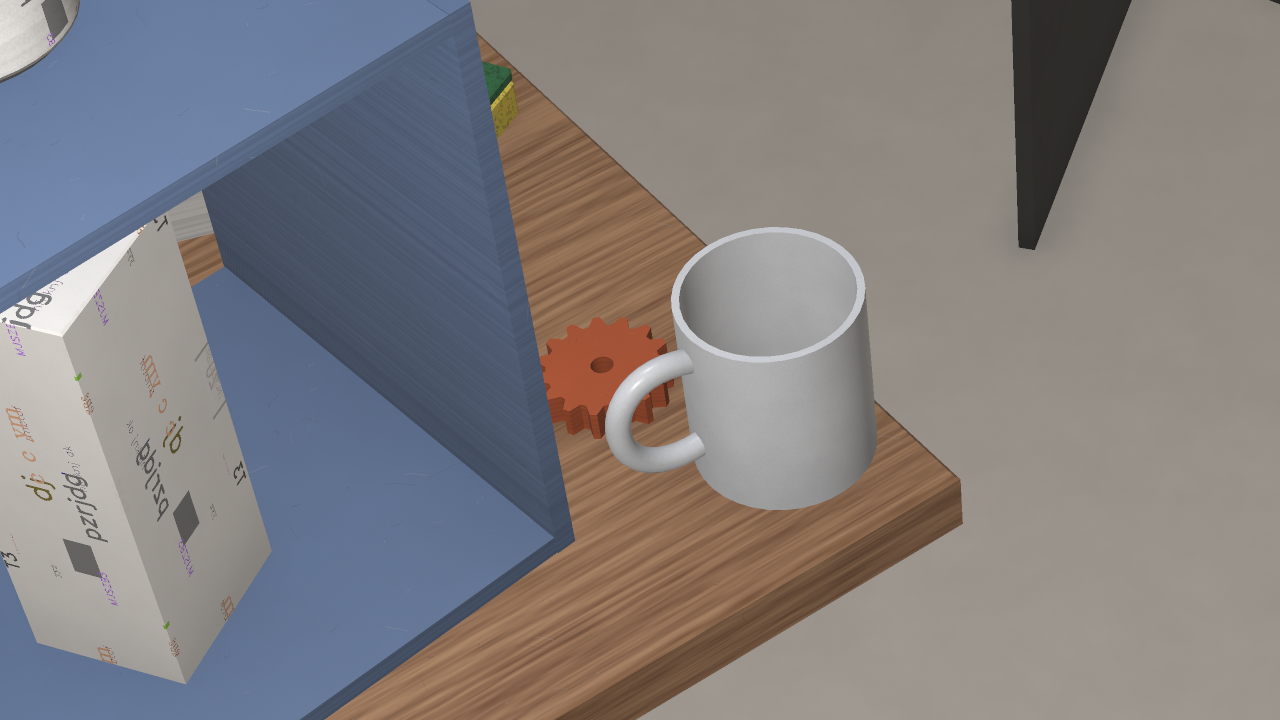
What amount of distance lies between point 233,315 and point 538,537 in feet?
0.627

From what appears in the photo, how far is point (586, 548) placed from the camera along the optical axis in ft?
3.679

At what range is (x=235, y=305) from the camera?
122.9 cm

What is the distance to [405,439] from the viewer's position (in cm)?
116.2

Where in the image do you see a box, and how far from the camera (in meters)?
(122,464), 1.008 meters

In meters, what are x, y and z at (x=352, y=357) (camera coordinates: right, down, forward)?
(-0.117, -0.001, 1.183)

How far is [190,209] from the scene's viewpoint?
4.148ft

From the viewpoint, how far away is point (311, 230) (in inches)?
44.91

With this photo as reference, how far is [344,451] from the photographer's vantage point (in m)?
1.161

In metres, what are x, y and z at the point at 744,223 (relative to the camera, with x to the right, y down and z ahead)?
(0.090, -0.117, 2.501)

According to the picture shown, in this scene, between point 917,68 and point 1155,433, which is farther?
point 917,68

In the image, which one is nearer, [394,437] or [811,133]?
[394,437]

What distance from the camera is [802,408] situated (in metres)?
1.086

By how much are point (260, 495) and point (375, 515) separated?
49 mm

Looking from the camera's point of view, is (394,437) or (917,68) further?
(917,68)

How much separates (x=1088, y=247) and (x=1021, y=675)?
1.501 ft

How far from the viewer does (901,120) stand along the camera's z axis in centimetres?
257.2

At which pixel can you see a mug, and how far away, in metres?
[770,404], 1.082 metres

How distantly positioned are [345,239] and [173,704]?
0.616 ft
